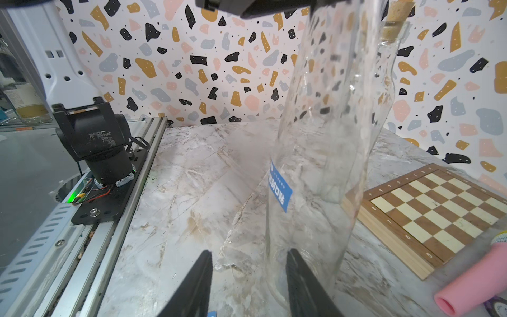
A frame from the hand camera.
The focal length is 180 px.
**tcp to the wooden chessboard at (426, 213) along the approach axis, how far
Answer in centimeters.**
15.1 centimeters

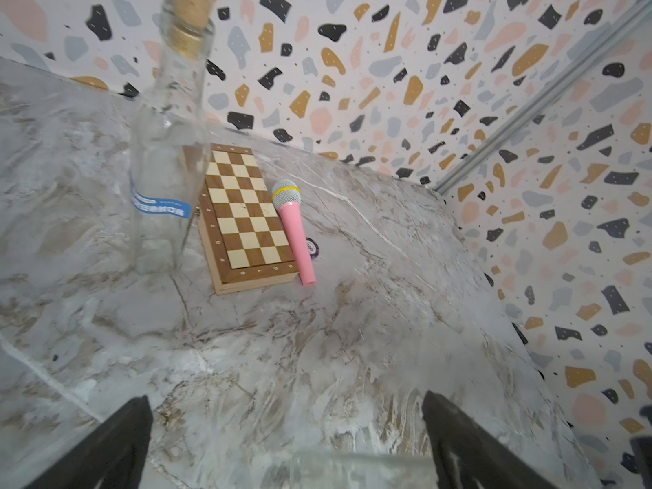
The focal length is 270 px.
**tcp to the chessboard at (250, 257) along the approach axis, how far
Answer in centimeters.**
27.2 centimeters

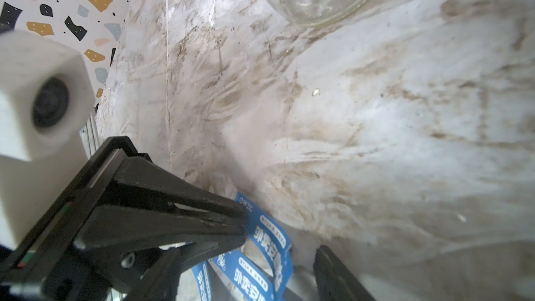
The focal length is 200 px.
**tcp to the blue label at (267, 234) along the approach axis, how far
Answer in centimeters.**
2.0 centimeters

